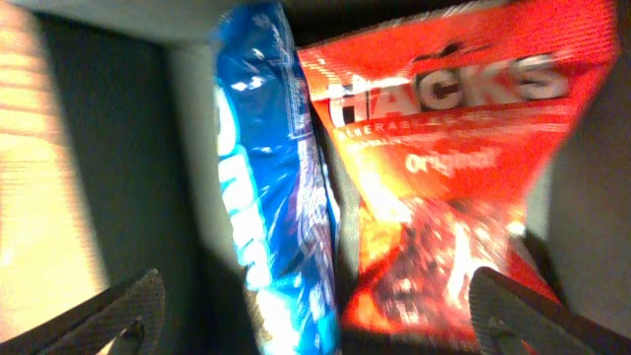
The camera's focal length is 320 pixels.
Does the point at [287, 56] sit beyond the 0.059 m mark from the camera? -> yes
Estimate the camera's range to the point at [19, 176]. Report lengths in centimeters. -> around 20.9 cm
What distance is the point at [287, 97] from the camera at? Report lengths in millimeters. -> around 136 mm
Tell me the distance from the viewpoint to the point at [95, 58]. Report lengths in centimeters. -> around 12.8 cm
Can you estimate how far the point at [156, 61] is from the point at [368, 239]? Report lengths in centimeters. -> around 14.1 cm
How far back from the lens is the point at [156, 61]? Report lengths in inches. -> around 6.4 in
